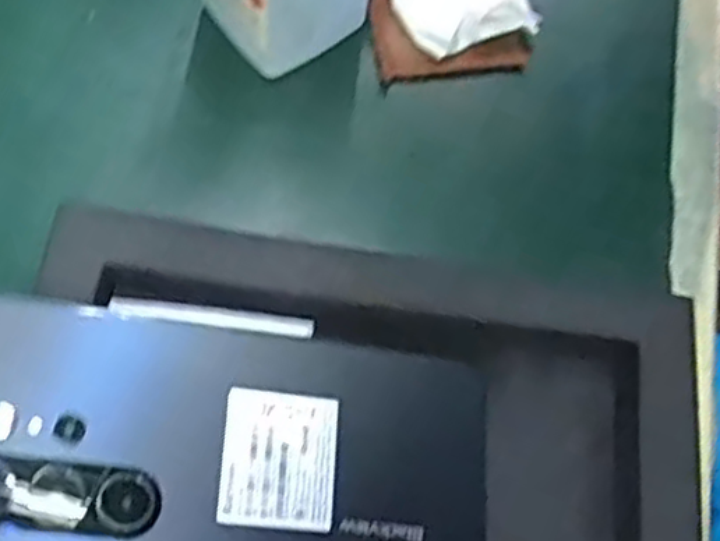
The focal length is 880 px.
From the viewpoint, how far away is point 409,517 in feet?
0.922

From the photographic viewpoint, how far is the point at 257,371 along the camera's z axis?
11.12 inches

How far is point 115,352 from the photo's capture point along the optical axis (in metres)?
0.271

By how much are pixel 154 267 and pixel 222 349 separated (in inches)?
1.52

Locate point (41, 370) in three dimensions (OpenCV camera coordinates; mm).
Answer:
(-98, 31, 265)

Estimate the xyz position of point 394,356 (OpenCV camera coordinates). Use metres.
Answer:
(0.011, 0.029, 0.297)

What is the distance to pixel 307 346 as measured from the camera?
29.1 centimetres

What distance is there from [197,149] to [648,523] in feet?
0.698

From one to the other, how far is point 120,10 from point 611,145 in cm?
20.9

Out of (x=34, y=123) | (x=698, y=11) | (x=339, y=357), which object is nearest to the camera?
(x=339, y=357)

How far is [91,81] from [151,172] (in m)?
0.046

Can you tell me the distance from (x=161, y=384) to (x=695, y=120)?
242mm

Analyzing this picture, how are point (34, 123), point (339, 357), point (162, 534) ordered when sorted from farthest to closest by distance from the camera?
point (34, 123)
point (339, 357)
point (162, 534)

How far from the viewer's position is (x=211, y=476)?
0.879 feet

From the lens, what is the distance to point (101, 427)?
0.864 ft

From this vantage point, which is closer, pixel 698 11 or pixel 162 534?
pixel 162 534

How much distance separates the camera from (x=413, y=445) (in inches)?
11.33

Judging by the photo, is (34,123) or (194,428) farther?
(34,123)

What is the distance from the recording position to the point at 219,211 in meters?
0.352

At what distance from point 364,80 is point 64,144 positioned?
0.123 metres

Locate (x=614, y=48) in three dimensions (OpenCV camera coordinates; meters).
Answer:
(0.105, -0.093, 0.375)

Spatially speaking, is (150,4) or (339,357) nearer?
(339,357)

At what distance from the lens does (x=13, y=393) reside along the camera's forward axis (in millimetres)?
260
